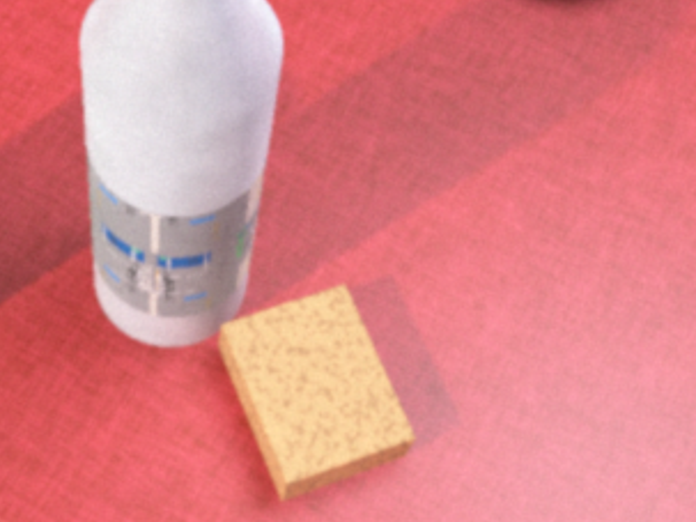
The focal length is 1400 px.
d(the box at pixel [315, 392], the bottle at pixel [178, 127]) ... 22.0cm
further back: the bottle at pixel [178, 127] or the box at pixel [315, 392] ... The box
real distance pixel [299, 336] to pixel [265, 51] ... 22.0cm
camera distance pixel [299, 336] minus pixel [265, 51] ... 17.7cm
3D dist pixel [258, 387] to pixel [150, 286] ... 8.3cm
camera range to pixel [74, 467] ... 75.3cm
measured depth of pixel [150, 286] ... 72.5cm
